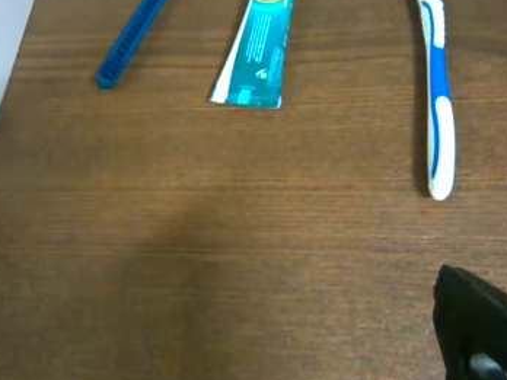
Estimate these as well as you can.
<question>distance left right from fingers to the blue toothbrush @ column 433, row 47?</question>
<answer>123 millimeters to the right</answer>
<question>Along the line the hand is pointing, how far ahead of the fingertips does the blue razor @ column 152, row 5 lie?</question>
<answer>212 millimeters</answer>
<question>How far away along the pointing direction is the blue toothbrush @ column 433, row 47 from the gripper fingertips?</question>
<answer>157 millimeters</answer>
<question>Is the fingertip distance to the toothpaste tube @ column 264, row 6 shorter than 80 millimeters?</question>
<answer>no</answer>
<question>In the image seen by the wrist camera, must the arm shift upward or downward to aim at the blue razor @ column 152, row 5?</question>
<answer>up</answer>
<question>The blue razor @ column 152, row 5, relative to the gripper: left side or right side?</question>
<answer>left</answer>
